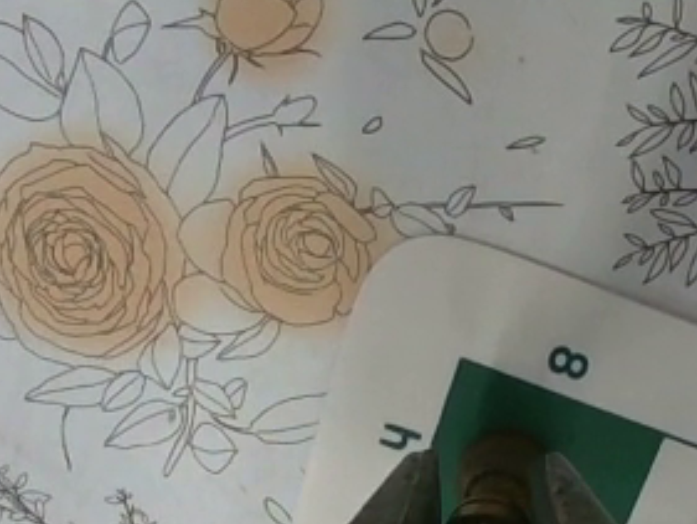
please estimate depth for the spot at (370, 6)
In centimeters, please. 15.8 cm
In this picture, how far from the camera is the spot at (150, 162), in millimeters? 174 mm
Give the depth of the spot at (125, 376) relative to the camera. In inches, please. 7.3 in
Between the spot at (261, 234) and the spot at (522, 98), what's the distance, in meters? 0.050 m
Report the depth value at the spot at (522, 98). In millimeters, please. 154 mm
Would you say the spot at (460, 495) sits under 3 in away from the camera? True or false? False
